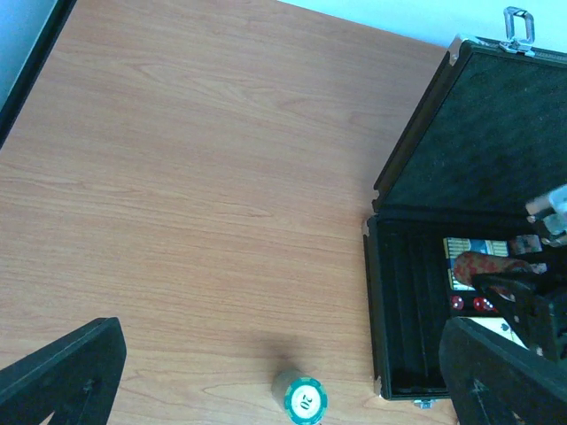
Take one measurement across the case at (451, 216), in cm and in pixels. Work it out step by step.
Real size ≈ 34.4 cm
Edges: (373, 360), (543, 49)
Apparent size = sqrt((543 - 373)^2 + (360 - 49)^2) = 354 px
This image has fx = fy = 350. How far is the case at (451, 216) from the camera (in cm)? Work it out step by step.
Depth = focal length * real size / apparent size = 350 * 34.4 / 354 = 34.0 cm
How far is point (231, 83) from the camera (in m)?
0.504
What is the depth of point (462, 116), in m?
0.330
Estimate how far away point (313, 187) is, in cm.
46.6
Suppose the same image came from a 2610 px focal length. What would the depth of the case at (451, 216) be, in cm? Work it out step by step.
Depth = focal length * real size / apparent size = 2610 * 34.4 / 354 = 253.6 cm
